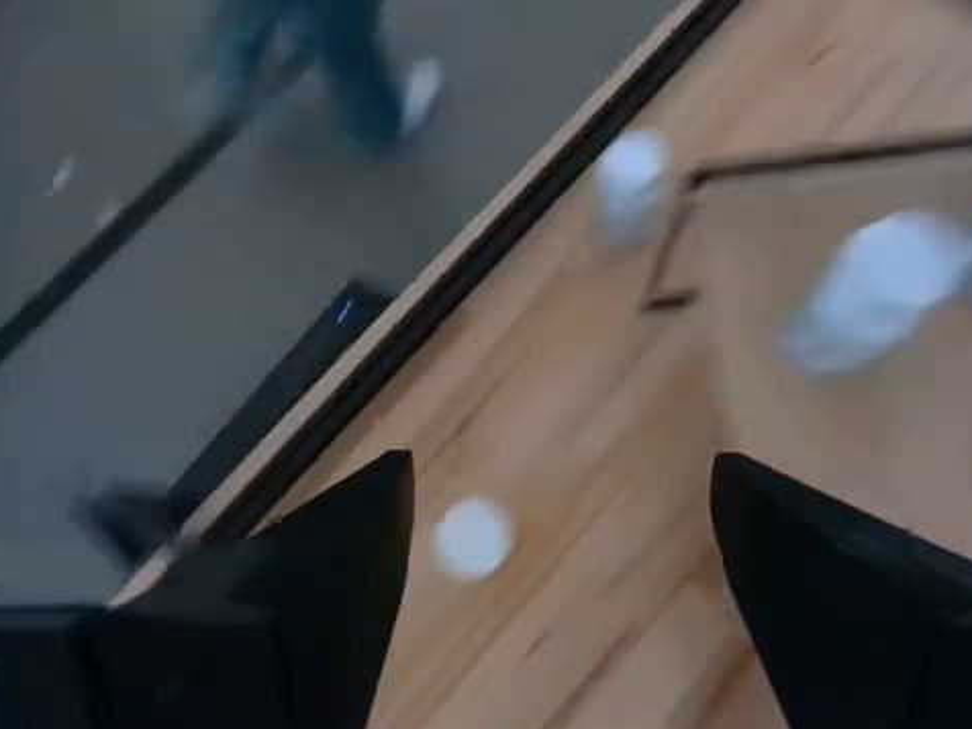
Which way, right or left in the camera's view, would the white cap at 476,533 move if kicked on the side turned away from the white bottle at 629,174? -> Right
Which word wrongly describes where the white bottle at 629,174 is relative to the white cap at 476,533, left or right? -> Left
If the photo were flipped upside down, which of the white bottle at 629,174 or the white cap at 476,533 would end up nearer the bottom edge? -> The white bottle
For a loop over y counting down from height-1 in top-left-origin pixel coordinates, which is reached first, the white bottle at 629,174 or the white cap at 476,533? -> The white cap
